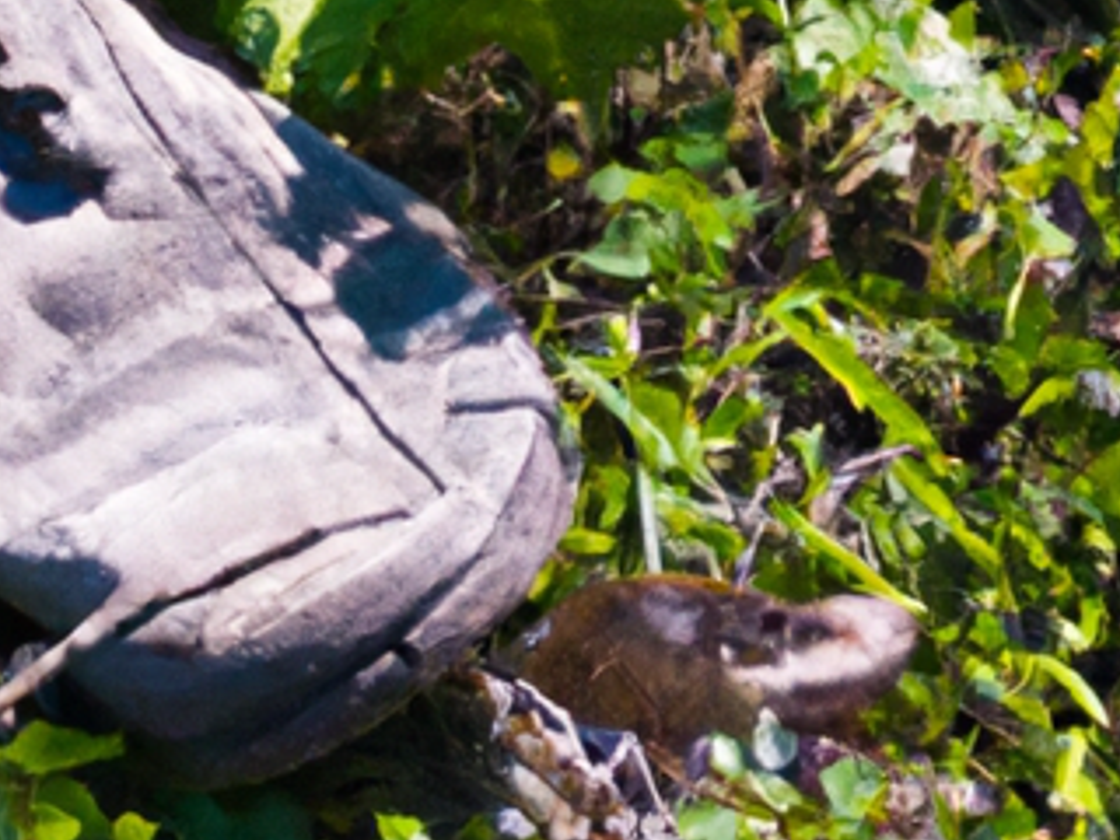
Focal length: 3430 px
Range to the weathered shoe? Answer in a sentence. Answer: Looking through the camera, the weathered shoe is about 702 mm away.
Tell me how far into the scene the small brown object sits, measured from the camera. Answer in a sentence. Answer: In this image, the depth of the small brown object is roughly 698 mm.
Estimate the distance between the camera and point (145, 575). Answer in a sentence. Answer: Point (145, 575) lies at roughly 637 mm from the camera.
how far away is point (414, 593) from the camera in this shot
Answer in a sentence. Answer: As far as I can tell, point (414, 593) is 637 mm from the camera.
quick q: point (341, 572) under 300 mm from the cam? Answer: no
